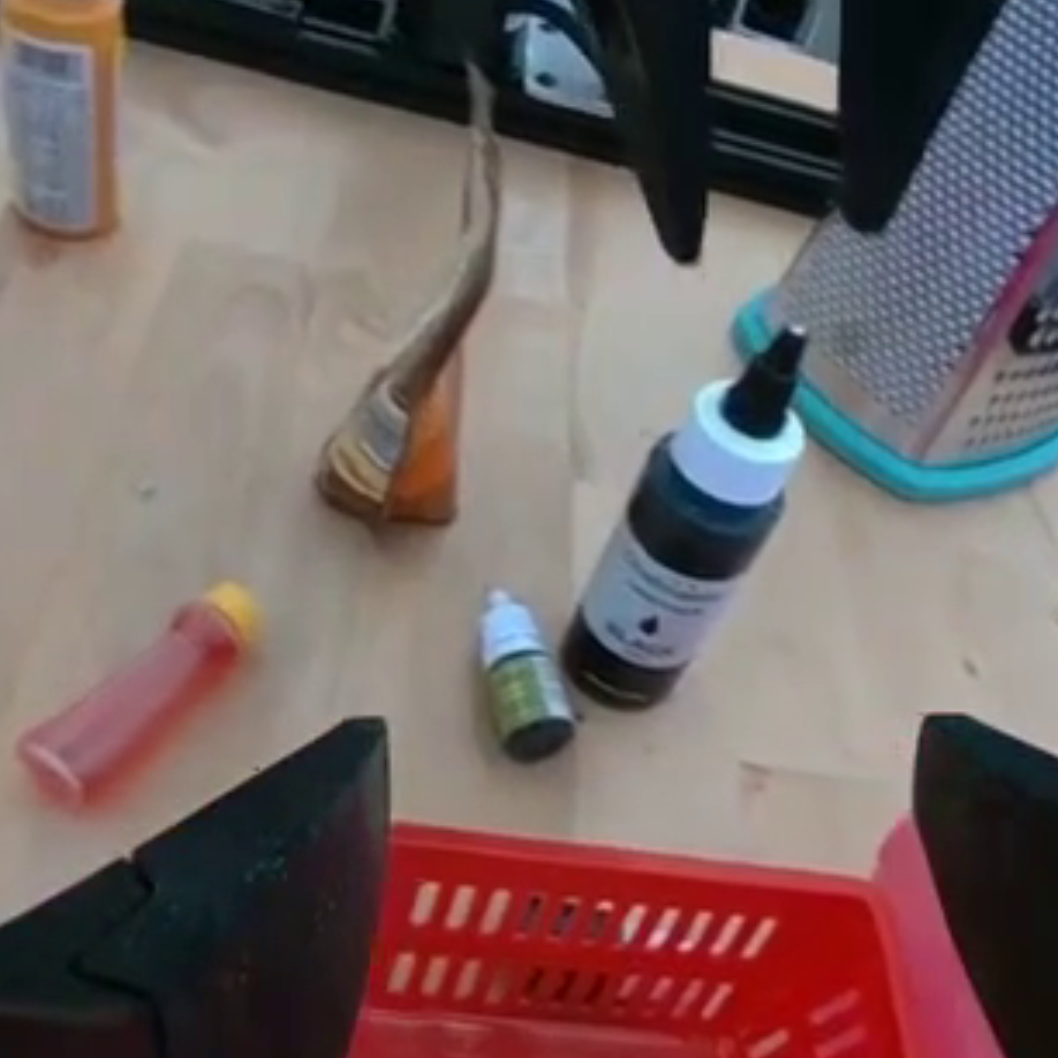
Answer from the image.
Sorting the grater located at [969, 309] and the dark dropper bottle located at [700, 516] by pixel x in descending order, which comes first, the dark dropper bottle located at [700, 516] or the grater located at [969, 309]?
The grater
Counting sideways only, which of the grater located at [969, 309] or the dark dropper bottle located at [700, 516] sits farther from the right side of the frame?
The dark dropper bottle
